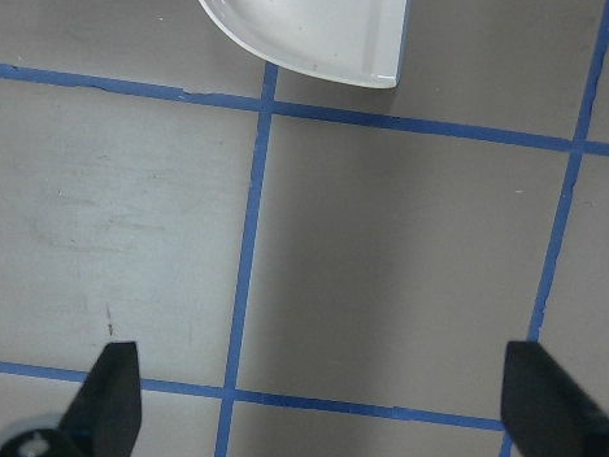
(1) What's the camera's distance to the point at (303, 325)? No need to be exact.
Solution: 48 cm
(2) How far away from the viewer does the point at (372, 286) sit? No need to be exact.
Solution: 48 cm
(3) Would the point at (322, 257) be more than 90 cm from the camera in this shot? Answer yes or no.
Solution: no
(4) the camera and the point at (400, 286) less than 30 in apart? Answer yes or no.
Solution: yes
